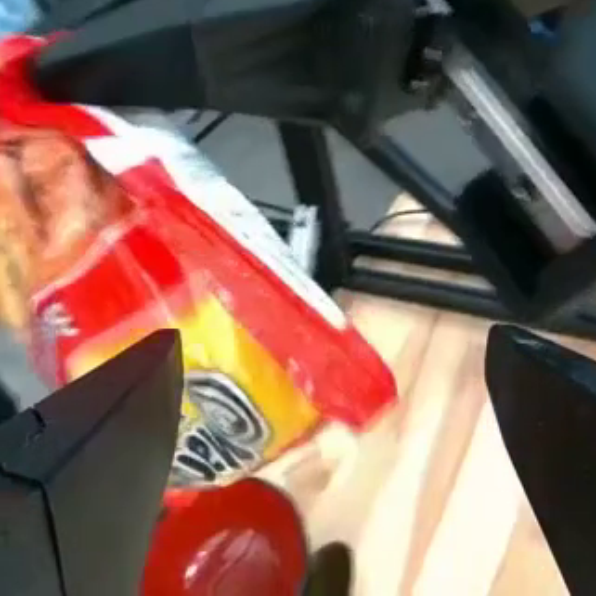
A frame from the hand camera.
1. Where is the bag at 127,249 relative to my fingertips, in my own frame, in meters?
Left by 0.041 metres, up by 0.017 metres, forward by 0.011 metres.
